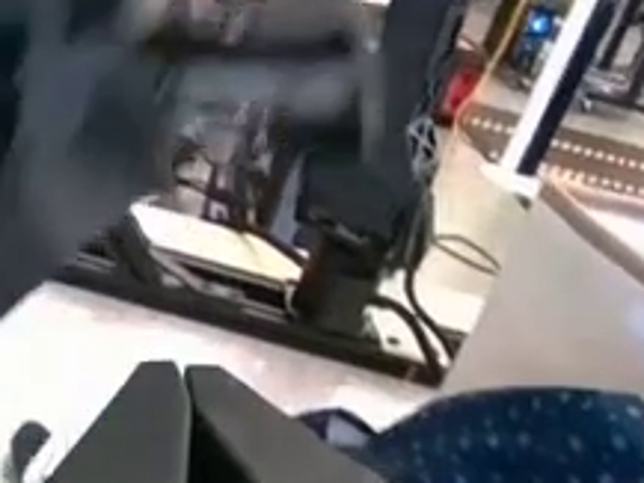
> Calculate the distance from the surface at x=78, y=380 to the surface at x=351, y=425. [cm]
Around 18.7 centimetres.
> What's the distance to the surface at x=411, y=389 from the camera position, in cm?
Around 72.9 centimetres.
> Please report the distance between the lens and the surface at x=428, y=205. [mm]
Around 685 millimetres.
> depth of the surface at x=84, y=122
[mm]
Around 246 millimetres.
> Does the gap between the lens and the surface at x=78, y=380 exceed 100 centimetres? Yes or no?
No.
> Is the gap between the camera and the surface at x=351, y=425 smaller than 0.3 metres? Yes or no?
No.
